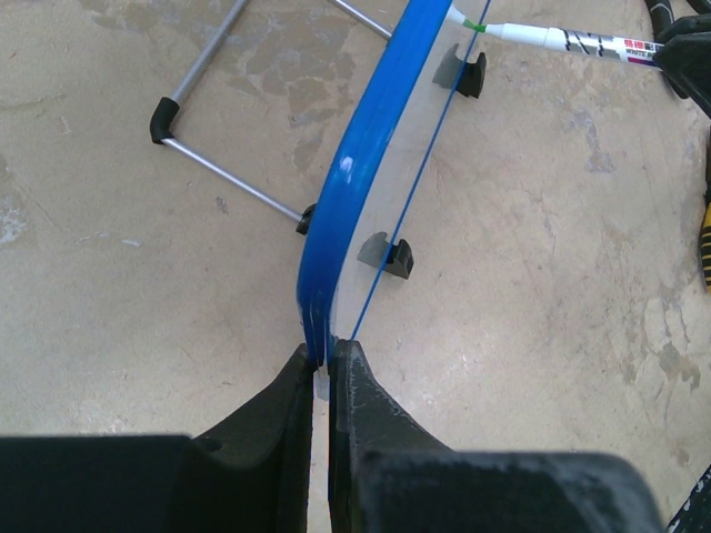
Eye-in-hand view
What depth does the camera see point (26, 421) at? (in cm) 23 cm
What depth does the camera see point (557, 334) at? (in cm) 34 cm
What depth does the camera see point (58, 355) at? (in cm) 24 cm
What depth does the camera see point (101, 282) at? (in cm) 25 cm
What depth does the camera see point (339, 42) at? (in cm) 32 cm
What depth does the camera see point (688, 80) at? (in cm) 20 cm
Depth reading at point (456, 130)? (in cm) 34 cm
What's the distance between point (688, 80) and point (557, 334)? (in cm) 19 cm
